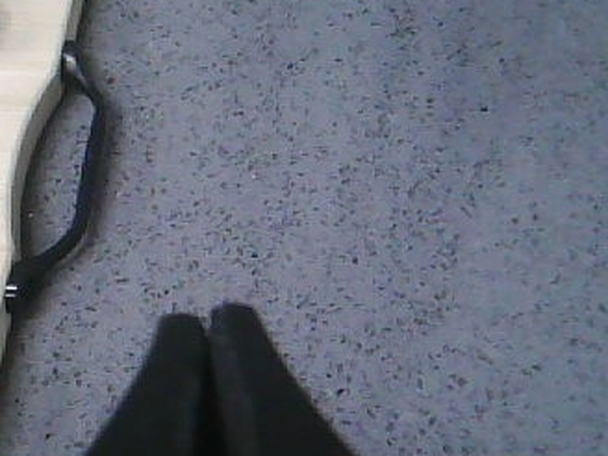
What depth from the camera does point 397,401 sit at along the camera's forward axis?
302 mm

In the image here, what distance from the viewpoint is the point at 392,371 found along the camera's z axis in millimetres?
307

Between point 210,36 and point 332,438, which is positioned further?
point 210,36

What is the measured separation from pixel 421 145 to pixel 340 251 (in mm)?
56

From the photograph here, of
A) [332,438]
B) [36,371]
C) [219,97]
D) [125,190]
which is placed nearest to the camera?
[332,438]

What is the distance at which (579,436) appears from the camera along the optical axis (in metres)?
0.300

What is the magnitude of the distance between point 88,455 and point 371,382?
8.99 inches

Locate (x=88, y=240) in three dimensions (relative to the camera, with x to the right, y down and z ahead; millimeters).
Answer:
(-78, 5, 324)

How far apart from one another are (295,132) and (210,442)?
262mm

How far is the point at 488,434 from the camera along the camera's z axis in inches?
11.76

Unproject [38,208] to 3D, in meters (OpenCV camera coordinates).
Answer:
(-0.098, -0.007, 0.329)

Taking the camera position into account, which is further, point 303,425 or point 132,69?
point 132,69

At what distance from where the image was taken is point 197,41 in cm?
37.1

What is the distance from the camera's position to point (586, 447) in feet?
0.979

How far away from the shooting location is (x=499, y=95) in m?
0.363

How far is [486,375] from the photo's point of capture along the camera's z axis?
308mm

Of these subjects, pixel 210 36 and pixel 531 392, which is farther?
pixel 210 36

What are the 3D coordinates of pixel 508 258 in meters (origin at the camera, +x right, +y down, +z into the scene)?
(0.071, 0.010, 0.329)

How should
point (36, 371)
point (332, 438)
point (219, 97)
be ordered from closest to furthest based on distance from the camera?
1. point (332, 438)
2. point (36, 371)
3. point (219, 97)

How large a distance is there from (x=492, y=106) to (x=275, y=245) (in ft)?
0.344

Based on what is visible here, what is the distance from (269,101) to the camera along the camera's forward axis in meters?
0.358

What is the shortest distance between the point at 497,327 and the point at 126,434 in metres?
0.245

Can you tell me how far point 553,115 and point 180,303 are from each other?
0.161 meters
